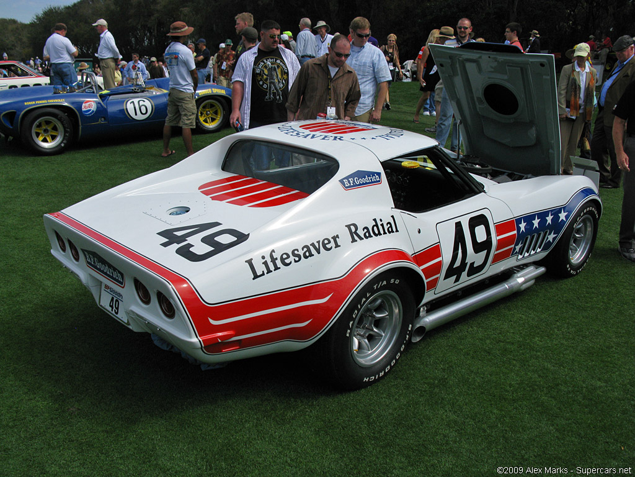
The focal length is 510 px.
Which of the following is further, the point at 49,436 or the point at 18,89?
the point at 18,89

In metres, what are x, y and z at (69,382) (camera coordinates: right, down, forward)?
(-1.33, 0.77, 2.74)

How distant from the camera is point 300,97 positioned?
5.19 meters

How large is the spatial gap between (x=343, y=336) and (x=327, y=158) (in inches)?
40.6

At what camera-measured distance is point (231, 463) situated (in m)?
2.24

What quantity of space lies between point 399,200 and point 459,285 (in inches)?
26.0

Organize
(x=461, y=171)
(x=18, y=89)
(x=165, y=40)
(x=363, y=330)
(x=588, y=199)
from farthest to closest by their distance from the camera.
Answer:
(x=165, y=40), (x=18, y=89), (x=588, y=199), (x=461, y=171), (x=363, y=330)

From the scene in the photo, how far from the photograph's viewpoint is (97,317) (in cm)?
343

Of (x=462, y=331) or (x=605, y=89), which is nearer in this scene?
(x=462, y=331)

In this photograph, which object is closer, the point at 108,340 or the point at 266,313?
the point at 266,313

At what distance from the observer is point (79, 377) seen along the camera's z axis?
110 inches

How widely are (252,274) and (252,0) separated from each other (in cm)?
3995

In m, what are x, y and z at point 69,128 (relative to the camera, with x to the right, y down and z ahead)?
(-3.76, -1.67, 7.77)

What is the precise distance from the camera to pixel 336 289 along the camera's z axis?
8.04 ft

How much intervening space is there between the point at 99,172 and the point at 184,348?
5561 millimetres

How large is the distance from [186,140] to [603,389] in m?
5.82

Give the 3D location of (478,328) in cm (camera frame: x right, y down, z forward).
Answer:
(107, 60, 341)

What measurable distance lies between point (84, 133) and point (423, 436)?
735cm

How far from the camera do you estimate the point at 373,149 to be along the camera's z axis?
117 inches

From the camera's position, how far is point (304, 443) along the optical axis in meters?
2.37

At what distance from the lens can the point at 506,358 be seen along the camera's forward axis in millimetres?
3068

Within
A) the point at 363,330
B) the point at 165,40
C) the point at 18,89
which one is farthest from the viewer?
the point at 165,40

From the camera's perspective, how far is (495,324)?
3457 mm
